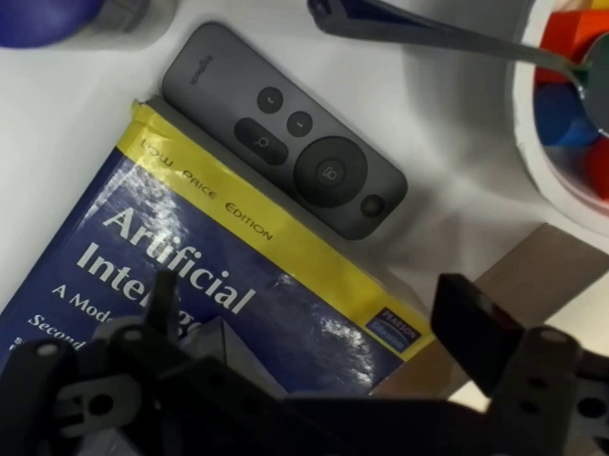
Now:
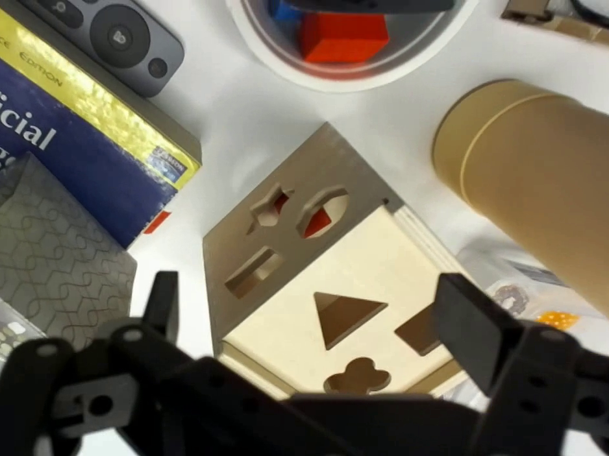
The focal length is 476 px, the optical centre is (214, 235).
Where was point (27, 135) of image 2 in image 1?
[219, 297]
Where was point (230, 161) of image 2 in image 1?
hidden
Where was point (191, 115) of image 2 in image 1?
[405, 258]
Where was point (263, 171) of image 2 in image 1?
hidden
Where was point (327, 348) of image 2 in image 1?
out of view
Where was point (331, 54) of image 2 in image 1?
out of view
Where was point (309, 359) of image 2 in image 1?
out of view
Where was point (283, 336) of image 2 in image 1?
out of view
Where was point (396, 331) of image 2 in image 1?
out of view
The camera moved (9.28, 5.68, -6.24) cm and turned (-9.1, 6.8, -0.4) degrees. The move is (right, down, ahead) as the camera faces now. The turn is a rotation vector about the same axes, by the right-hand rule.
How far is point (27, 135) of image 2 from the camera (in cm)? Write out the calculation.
Match in image 1: (219, 297)
Lens distortion: small
Without the rotation = (219, 297) rotated by (9.1, -6.8, 0.4) degrees = (162, 221)
Shift in x = 162 − 27 = 135 px
Pixels from centre = 162 − 214 = -52 px
Depth = (focal length × move right − pixels from centre × move ahead) ÷ shift = (476 × 9.28 − (-52) × (-6.24)) ÷ 135 = (4417.28 − 324.48) ÷ 135 = 4092.8 ÷ 135 = 30.3 cm
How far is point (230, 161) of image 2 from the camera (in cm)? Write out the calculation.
Match in image 1: hidden, so can't triangulate
Depth by eye ≈ 36.8 cm
